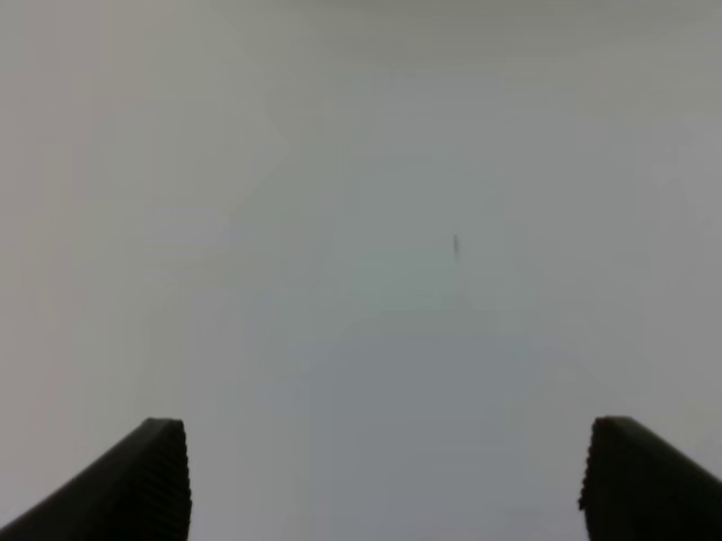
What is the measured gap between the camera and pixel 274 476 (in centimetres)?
32.9

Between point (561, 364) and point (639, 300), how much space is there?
0.185 ft

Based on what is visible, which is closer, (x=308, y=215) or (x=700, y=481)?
(x=700, y=481)

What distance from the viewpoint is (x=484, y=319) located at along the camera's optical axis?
14.16 inches

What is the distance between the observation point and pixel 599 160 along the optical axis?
0.398 meters

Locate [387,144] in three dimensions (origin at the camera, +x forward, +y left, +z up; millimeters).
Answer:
(406, -12, 77)

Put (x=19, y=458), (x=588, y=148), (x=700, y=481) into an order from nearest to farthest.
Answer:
1. (x=700, y=481)
2. (x=19, y=458)
3. (x=588, y=148)

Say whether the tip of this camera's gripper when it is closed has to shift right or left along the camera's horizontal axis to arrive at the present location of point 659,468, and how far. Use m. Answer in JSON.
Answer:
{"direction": "right", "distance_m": 0.038}

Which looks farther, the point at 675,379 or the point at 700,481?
the point at 675,379

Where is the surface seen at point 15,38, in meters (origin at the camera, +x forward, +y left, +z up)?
(0.444, 0.227, 0.152)

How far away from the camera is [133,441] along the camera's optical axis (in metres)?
0.110

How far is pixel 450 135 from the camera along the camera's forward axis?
408mm

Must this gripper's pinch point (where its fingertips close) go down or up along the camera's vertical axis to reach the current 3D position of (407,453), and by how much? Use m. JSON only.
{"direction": "down", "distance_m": 0.057}

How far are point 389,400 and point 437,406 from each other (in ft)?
0.078

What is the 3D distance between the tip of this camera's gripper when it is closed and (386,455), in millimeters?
216

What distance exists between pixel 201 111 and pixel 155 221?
7.8 cm

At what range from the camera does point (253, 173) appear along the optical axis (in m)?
0.400

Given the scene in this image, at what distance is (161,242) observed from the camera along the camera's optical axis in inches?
15.07

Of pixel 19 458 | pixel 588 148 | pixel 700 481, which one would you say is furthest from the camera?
pixel 588 148

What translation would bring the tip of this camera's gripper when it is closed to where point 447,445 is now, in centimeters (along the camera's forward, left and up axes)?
(20.9, -3.5, -5.3)

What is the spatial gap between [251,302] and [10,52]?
0.239 metres

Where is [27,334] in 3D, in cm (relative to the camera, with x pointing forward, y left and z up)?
(36.2, 17.8, -3.1)

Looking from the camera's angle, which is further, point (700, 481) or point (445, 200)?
point (445, 200)

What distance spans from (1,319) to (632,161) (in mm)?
359

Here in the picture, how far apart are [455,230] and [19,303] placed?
239 mm

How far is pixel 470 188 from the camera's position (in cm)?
39.3

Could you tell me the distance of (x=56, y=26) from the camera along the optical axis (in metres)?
0.447
